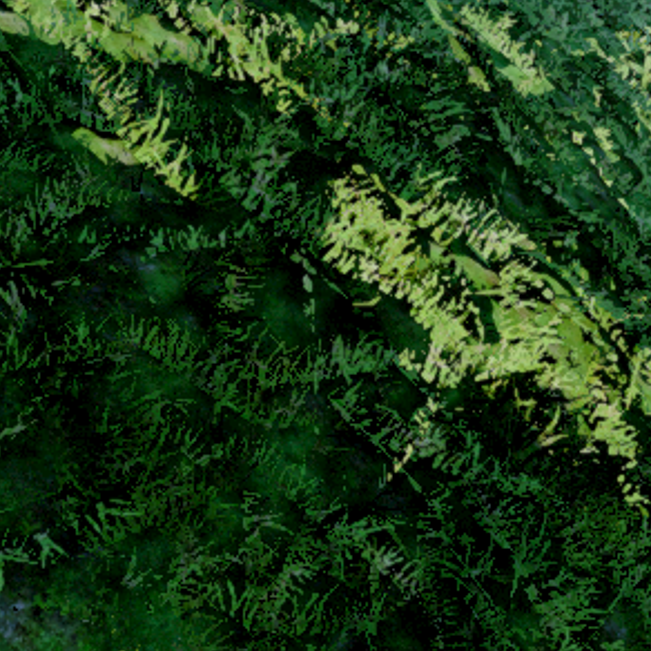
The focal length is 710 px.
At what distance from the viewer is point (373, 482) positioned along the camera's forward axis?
14.8 feet

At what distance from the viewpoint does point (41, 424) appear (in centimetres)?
368

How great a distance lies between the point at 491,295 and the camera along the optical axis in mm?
6231

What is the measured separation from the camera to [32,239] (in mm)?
4223

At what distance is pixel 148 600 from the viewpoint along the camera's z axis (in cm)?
348

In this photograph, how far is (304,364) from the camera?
4.75 metres

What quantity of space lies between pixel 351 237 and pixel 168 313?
72.4 inches

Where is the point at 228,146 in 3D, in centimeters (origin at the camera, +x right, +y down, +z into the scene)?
(-75, -140, 554)

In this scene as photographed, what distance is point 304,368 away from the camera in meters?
4.73

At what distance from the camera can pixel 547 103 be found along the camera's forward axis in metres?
8.83

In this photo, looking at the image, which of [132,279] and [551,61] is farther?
[551,61]

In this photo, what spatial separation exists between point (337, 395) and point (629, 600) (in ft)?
8.52

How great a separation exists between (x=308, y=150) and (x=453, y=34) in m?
3.96

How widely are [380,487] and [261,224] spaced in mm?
2088

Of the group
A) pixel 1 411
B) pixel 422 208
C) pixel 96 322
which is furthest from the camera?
pixel 422 208

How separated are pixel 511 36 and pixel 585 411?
5.97 m

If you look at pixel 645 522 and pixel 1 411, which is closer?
pixel 1 411

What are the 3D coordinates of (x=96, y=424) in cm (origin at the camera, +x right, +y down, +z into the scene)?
(-120, 52, 379)

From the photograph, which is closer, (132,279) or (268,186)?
(132,279)

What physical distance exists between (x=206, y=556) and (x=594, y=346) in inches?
173

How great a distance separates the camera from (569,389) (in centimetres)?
570

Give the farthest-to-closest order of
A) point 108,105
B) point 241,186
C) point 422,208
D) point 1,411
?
1. point 422,208
2. point 241,186
3. point 108,105
4. point 1,411

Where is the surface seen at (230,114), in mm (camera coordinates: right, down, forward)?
(-762, -1710, 5754)
